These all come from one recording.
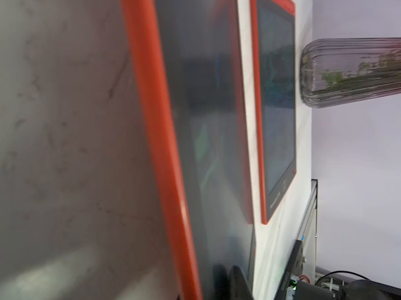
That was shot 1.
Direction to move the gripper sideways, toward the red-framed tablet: right.
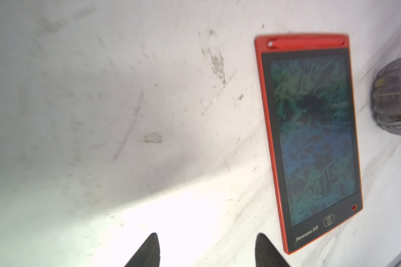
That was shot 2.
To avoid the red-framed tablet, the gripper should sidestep left.
